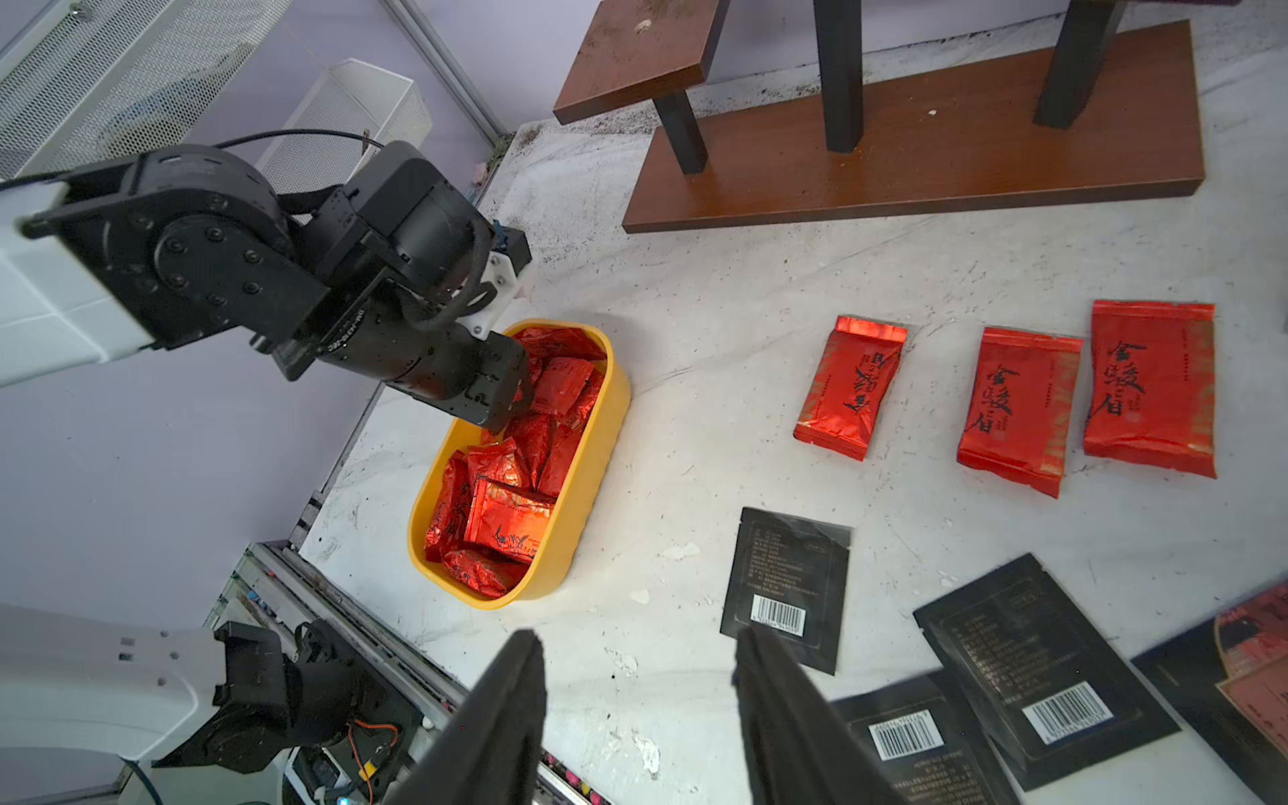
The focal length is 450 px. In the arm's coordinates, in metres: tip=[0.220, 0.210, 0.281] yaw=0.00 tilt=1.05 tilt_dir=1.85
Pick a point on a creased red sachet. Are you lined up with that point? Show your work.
Creased red sachet: at (476, 565)
Spot straight below the gripper: (807, 665)
Gap right in the picture ≈ -0.250 m
Gap up in the picture ≈ 0.067 m
Picture right, in the arm's axes = (cos(yaw), sin(yaw)) = (cos(0.00), sin(0.00)) = (1.000, 0.000)
Picture up, in the arm's axes = (-sin(yaw), cos(yaw)) = (0.000, 1.000)
Move = gap right * picture right + gap up * picture up = -0.250 * (1.000, 0.000) + 0.067 * (0.000, 1.000) = (-0.250, 0.067) m
Goal = tip + move = (0.220, 0.210) + (-0.250, 0.067) = (-0.030, 0.277) m
Length of the move = sqrt((-0.250)^2 + 0.067^2) = 0.259 m
Lined up (within 0.02 m)? 0.259 >= 0.02, so no
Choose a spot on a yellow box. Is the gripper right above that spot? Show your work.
Yellow box: at (552, 560)
Spot straight below the gripper: (807, 665)
Gap right in the picture ≈ -0.181 m
Gap up in the picture ≈ 0.068 m
Picture right, in the arm's axes = (cos(yaw), sin(yaw)) = (cos(0.00), sin(0.00)) = (1.000, 0.000)
Picture up, in the arm's axes = (-sin(yaw), cos(yaw)) = (0.000, 1.000)
Move = gap right * picture right + gap up * picture up = -0.181 * (1.000, 0.000) + 0.068 * (0.000, 1.000) = (-0.181, 0.068) m
Goal = tip + move = (0.220, 0.210) + (-0.181, 0.068) = (0.039, 0.278) m
Length of the move = sqrt((-0.181)^2 + 0.068^2) = 0.193 m
Lined up (within 0.02 m)? 0.193 >= 0.02, so no
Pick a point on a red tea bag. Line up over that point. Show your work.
Red tea bag: at (865, 345)
Spot straight below the gripper: (807, 665)
Gap right in the picture ≈ 0.082 m
Gap up in the picture ≈ 0.206 m
Picture right, in the arm's axes = (cos(yaw), sin(yaw)) = (cos(0.00), sin(0.00)) = (1.000, 0.000)
Picture up, in the arm's axes = (-sin(yaw), cos(yaw)) = (0.000, 1.000)
Move = gap right * picture right + gap up * picture up = 0.082 * (1.000, 0.000) + 0.206 * (0.000, 1.000) = (0.082, 0.206) m
Goal = tip + move = (0.220, 0.210) + (0.082, 0.206) = (0.302, 0.416) m
Length of the move = sqrt(0.082^2 + 0.206^2) = 0.222 m
Already lined up (within 0.02 m)? 0.222 >= 0.02, so no
